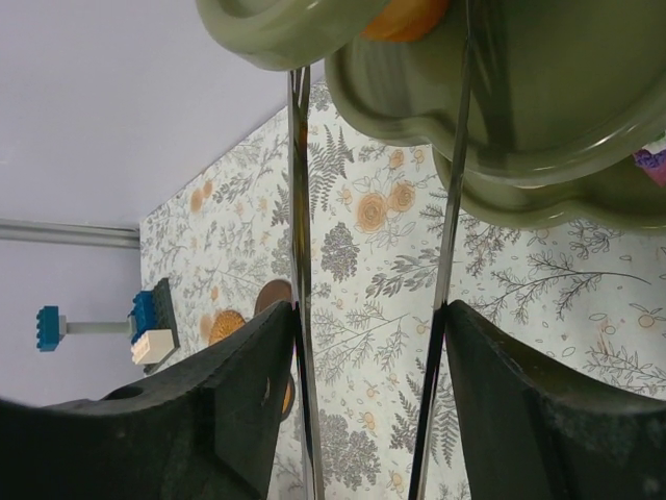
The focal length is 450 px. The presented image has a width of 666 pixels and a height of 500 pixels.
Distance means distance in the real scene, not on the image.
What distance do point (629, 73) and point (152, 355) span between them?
0.73m

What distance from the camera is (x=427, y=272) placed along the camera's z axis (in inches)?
15.46

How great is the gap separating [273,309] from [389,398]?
0.31m

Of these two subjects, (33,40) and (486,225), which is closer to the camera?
(486,225)

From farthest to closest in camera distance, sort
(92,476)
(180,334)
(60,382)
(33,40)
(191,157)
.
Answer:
(60,382) > (180,334) > (191,157) > (33,40) > (92,476)

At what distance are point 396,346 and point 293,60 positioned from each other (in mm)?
321

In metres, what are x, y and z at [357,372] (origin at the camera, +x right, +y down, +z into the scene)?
(0.025, 0.122, 0.446)

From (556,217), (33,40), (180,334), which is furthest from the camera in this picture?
(180,334)

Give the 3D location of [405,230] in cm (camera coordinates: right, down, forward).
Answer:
(6.8, -1.8, 41.6)

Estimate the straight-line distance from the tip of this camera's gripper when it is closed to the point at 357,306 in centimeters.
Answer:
30.7

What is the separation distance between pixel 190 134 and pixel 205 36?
0.19 metres

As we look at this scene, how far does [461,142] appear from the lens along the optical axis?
19.9cm

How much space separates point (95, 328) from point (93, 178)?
0.818 ft

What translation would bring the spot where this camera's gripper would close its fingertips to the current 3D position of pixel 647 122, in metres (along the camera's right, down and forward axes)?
(0.103, -0.067, 0.006)

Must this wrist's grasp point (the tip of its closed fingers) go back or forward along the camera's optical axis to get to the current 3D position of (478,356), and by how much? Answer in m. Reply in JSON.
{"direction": "back", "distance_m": 0.047}

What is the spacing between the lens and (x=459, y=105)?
20.9 cm

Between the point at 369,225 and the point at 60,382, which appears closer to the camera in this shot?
the point at 369,225

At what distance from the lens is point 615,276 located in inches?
11.01

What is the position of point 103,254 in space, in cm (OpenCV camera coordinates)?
(-44.1, 0.9, 90.6)

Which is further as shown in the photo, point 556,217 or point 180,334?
point 180,334

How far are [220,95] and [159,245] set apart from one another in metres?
0.38

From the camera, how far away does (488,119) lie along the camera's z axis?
0.663ft

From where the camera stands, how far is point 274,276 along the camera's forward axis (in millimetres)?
563

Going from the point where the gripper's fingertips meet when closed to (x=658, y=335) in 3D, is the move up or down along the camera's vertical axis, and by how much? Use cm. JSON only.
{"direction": "down", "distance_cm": 3.3}

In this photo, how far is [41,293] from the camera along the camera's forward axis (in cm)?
81.9

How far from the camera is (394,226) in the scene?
0.42 metres

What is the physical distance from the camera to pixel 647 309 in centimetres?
26.4
